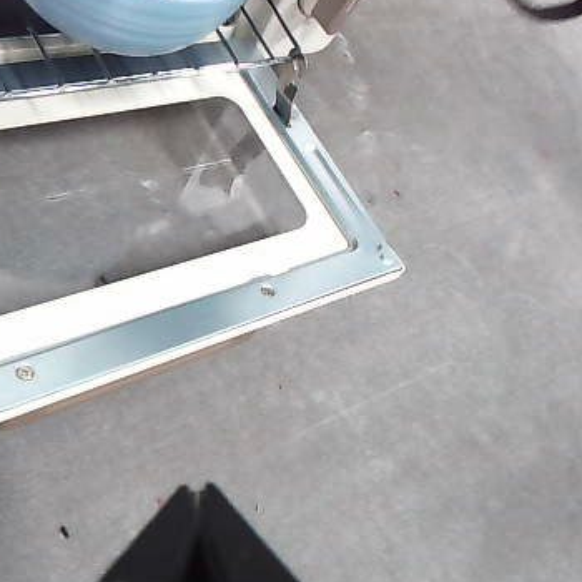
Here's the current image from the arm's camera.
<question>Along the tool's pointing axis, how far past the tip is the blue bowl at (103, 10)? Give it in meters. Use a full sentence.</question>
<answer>The remaining forward travel before the fingers are even with the blue bowl at (103, 10) is 0.193 meters.</answer>
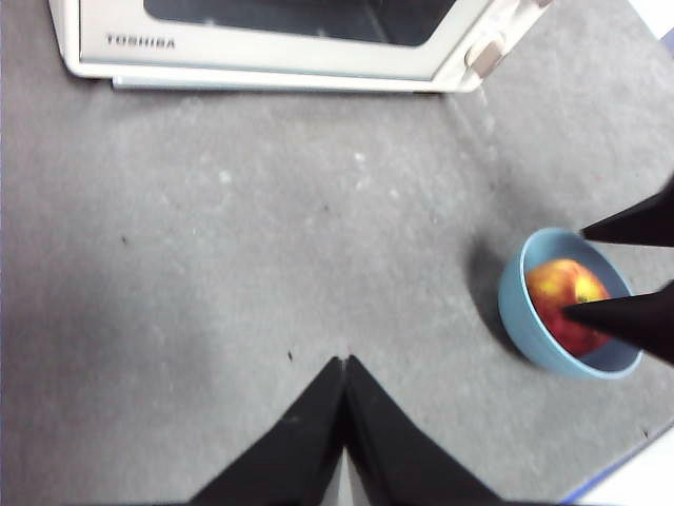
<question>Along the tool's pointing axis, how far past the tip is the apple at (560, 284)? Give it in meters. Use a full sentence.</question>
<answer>The remaining forward travel before the fingers are even with the apple at (560, 284) is 0.221 meters.</answer>
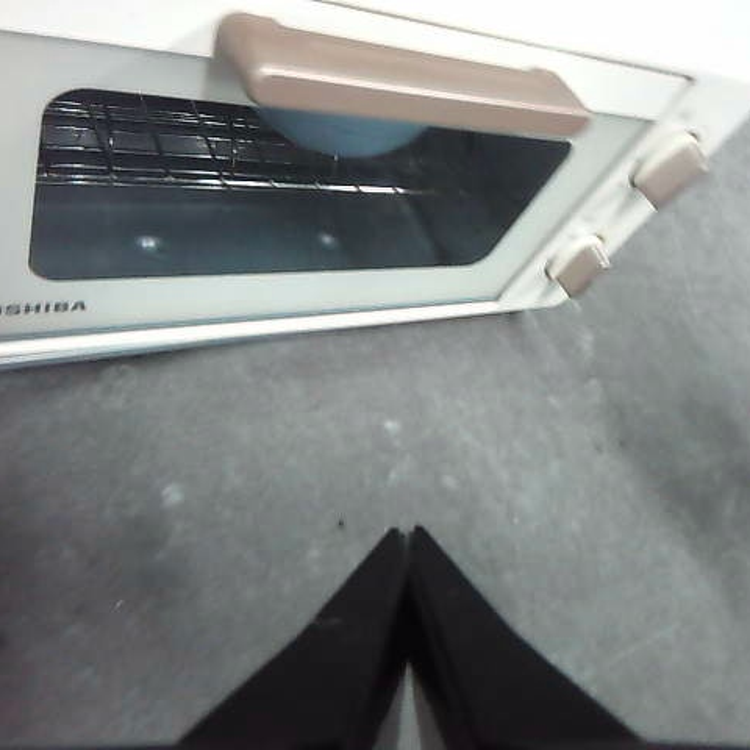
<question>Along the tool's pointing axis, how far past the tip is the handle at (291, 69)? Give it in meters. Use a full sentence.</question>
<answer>The remaining forward travel before the fingers are even with the handle at (291, 69) is 0.105 meters.</answer>
